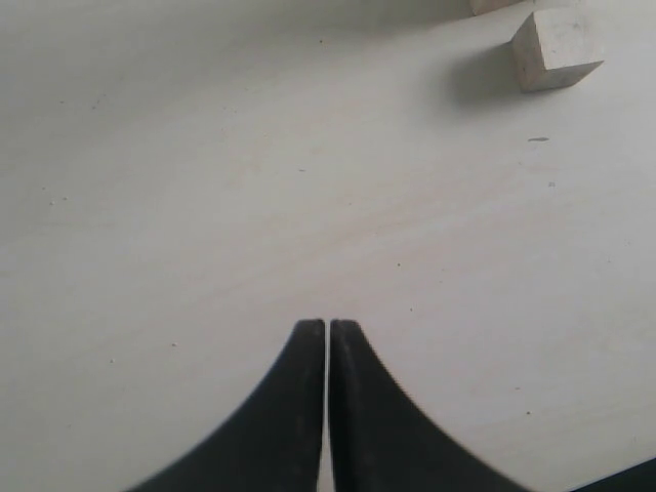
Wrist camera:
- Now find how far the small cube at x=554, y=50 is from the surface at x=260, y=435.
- 32.1 cm
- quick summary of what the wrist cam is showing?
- A dark two-fingered gripper points over a pale, speckled surface, with a light-colored block near the top right and part of another at the top edge.
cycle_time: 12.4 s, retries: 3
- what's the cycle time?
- 12.4 s
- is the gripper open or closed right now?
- It looks closed, with the two dark fingers nearly touching at the tips.
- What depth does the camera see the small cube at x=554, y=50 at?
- 31.9 cm
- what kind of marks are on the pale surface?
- It has small dark specks and short scratches scattered across it.
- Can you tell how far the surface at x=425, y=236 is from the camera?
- 33.9 cm
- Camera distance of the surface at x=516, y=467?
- 31.9 cm
